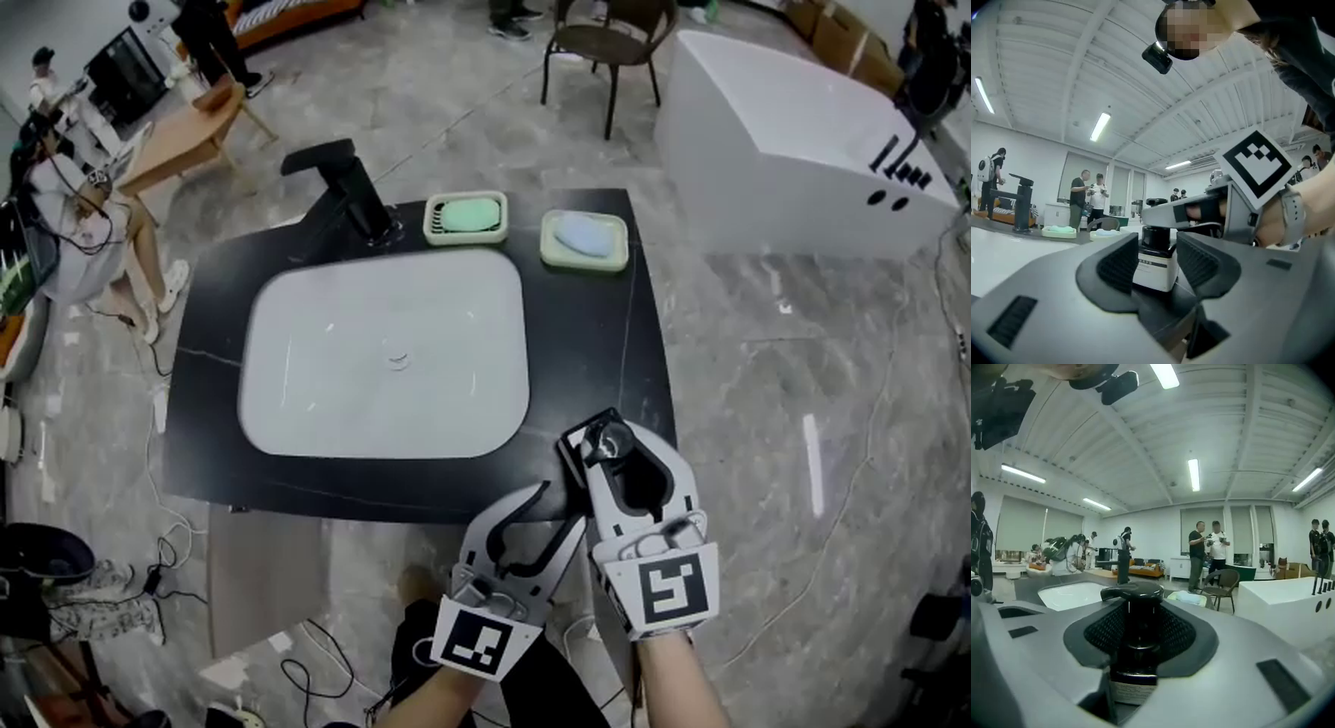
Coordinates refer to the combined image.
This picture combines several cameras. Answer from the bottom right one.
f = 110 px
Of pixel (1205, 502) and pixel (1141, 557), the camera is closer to pixel (1205, 502).
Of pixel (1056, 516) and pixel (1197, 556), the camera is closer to pixel (1197, 556).
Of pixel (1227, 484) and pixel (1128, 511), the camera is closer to pixel (1227, 484).
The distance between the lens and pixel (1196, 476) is 2.03m.
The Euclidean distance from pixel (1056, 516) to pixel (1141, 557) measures 3.85m.
